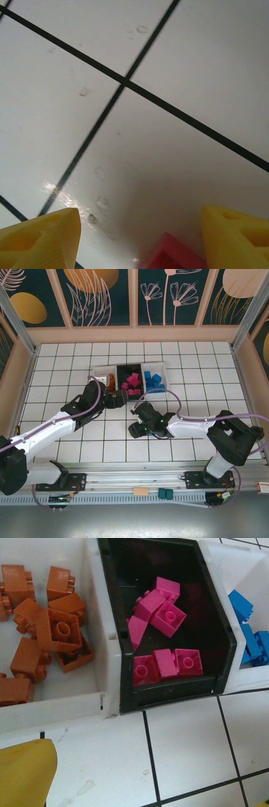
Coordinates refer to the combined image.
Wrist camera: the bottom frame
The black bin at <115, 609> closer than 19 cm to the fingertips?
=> Yes
